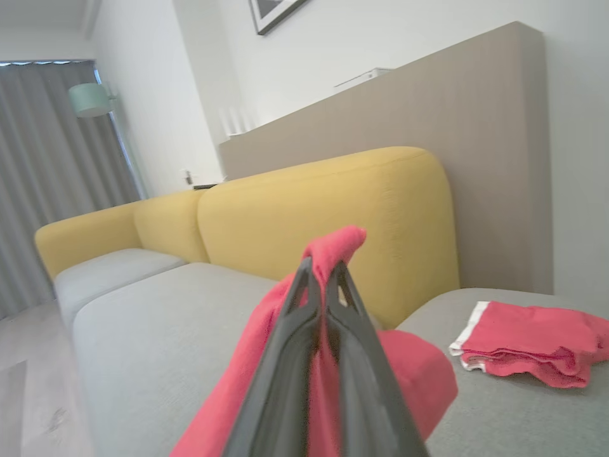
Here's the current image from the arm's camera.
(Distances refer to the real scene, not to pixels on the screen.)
Quick check: how far is the point at <573, 119> from the point at <16, 285>?
379.9 centimeters
The point at <16, 285> or the point at <192, 397>, farther from camera?
The point at <16, 285>
Does the gap between the lens and the point at <555, 111> exceed 200 centimeters?
No
Range to the point at <573, 119>?
80.4 centimeters
Camera-wise, the point at <575, 16> or the point at <109, 192>, which is closer?
The point at <575, 16>
From the camera, how far is the point at <513, 276>?
80.7 centimeters
